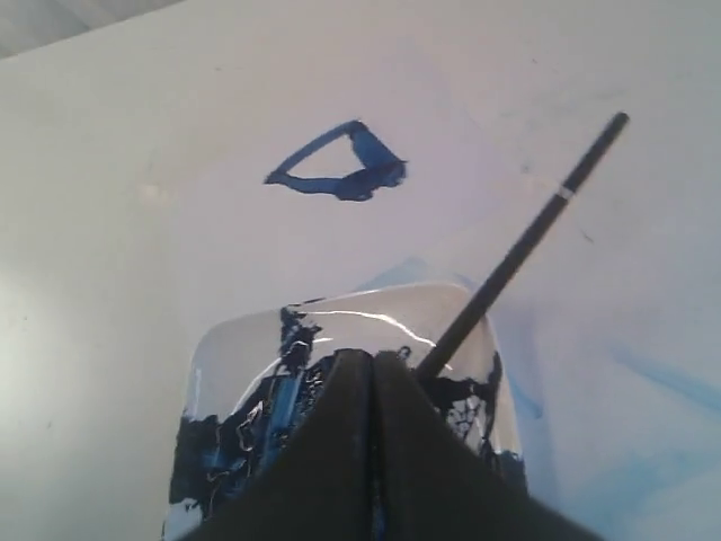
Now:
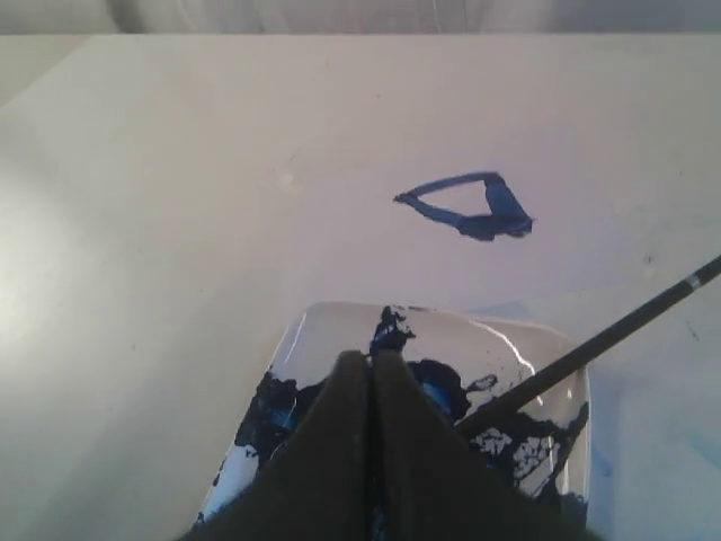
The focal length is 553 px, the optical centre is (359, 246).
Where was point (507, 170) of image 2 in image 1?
[366, 114]
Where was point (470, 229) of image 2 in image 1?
[347, 191]
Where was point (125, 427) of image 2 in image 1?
[63, 521]
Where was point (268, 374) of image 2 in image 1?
[185, 419]
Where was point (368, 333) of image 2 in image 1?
[275, 340]
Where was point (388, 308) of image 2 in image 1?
[284, 309]
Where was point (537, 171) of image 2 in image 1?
[398, 105]
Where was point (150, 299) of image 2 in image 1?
[47, 373]
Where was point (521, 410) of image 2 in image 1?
[440, 376]
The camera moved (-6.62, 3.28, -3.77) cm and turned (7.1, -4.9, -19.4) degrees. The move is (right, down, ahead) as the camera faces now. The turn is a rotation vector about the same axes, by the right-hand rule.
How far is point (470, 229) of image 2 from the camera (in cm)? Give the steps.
Match in image 1: (347, 191)
Lens distortion: small
Corrected for the turn = (347, 191) rotated by (-7.1, 4.9, 19.4) degrees = (401, 265)
Parallax in x = 401 − 470 = -69 px
Pixels from centre = 401 − 359 = 42 px
Depth = (focal length × move right − pixels from centre × move ahead) / parallax = (553 × (-6.62) − 42 × (-3.77)) / (-69) = (-3660.86 − (-158.34)) / (-69) = -3502.52 / (-69) = 50.8 cm
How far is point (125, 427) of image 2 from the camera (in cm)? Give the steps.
Match in image 1: (63, 521)
Lens distortion: small
Corrected for the turn = (63, 521) rotated by (-7.1, 4.9, 19.4) degrees = (20, 484)
Parallax in x = 20 − 125 = -105 px
Pixels from centre = 20 − 359 = -339 px
Depth = (focal length × move right − pixels from centre × move ahead) / parallax = (553 × (-6.62) − (-339) × (-3.77)) / (-105) = (-3660.86 − 1278.03) / (-105) = -4938.89 / (-105) = 47.0 cm
